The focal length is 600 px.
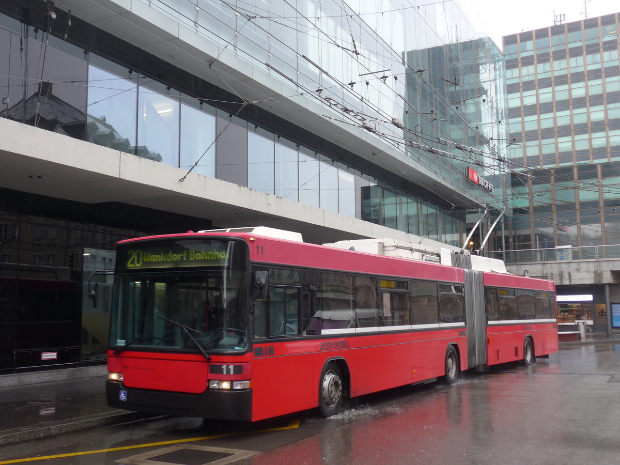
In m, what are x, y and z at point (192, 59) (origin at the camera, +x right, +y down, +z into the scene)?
(-2.99, -4.43, 15.32)

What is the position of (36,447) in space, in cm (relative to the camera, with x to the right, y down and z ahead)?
(-362, 285, 793)

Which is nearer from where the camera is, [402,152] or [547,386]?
[547,386]

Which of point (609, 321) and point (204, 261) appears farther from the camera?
point (609, 321)

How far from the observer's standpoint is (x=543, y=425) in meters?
8.91

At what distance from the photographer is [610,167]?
59.8 m

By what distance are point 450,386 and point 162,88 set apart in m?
10.3

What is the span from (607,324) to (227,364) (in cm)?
3993

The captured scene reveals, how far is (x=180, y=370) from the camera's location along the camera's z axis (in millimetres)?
8055

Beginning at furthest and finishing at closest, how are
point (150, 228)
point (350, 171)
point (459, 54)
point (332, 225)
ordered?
point (459, 54), point (350, 171), point (332, 225), point (150, 228)

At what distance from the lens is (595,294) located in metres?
43.3

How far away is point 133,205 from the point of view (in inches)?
640

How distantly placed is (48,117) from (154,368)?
6911 millimetres

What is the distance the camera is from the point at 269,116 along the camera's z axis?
19516mm

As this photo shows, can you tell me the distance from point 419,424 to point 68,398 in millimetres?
6673

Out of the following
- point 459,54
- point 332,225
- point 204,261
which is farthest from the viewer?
point 459,54

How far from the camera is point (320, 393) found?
9.49 metres

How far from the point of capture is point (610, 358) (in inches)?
894

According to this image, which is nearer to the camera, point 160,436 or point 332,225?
point 160,436

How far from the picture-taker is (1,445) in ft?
25.9

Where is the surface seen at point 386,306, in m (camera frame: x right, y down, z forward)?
(1.49, 1.43, 11.62)

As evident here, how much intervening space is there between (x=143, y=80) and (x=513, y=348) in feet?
42.6

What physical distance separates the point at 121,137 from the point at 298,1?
915cm
